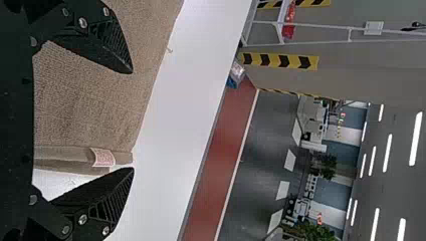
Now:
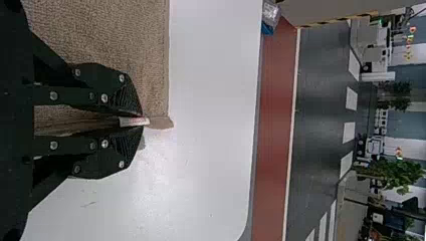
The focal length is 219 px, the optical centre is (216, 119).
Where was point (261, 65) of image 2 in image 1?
[219, 112]
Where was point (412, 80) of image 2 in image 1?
[338, 156]
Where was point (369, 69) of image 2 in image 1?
[308, 138]
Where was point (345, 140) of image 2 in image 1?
[278, 197]
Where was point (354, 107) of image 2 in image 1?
[290, 168]
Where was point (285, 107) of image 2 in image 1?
[232, 155]
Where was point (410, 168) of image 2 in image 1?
[326, 233]
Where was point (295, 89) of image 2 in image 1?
[244, 141]
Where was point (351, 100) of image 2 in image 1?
[289, 162]
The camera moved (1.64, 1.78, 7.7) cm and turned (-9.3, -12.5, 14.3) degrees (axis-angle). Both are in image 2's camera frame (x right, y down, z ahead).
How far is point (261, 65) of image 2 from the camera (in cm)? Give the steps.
In image 1: (219, 112)
Lens distortion: small
With the camera's turn undone = (219, 112) rotated by (9.3, 12.5, -14.3) degrees = (261, 69)
Shift in y = 69 - 65 = 4 px, too small to triangulate
Depth by eye: about 203.6 cm
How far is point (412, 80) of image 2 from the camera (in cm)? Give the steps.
In image 1: (338, 156)
Lens distortion: small
With the camera's turn undone = (338, 156) rotated by (9.3, 12.5, -14.3) degrees = (412, 81)
Shift in y = 81 - 80 = 1 px, too small to triangulate
Depth by eye: about 1079.0 cm
